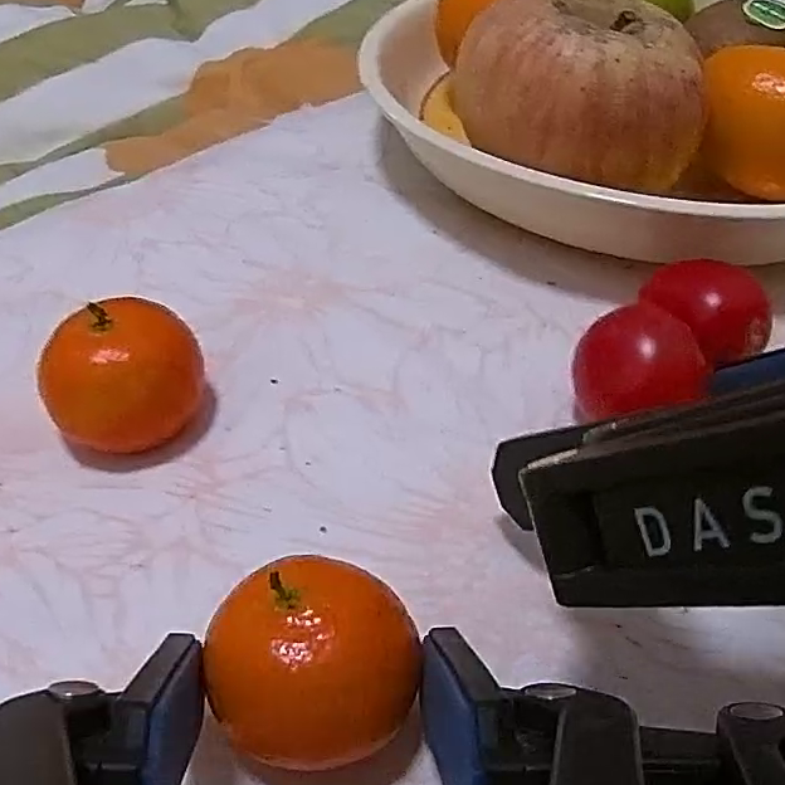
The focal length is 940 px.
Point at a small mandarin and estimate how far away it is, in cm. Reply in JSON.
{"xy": [310, 662], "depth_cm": 13.8}
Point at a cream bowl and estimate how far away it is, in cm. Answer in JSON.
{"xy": [661, 223], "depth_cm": 22.2}
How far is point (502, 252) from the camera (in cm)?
26.5
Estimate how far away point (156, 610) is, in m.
0.192
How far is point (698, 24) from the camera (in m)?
0.291
